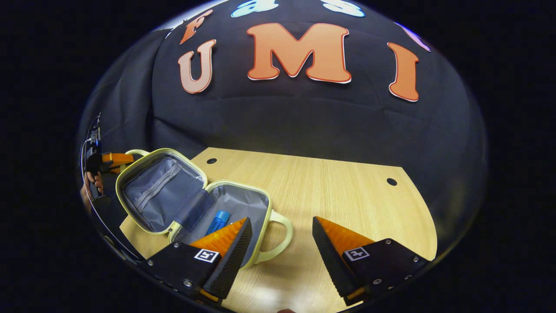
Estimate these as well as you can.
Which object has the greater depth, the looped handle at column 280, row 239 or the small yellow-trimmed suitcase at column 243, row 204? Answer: The small yellow-trimmed suitcase.
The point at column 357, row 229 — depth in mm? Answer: 305 millimeters.
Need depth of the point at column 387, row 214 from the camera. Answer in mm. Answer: 328 millimeters.
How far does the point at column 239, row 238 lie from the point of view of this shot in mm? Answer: 100 millimeters.
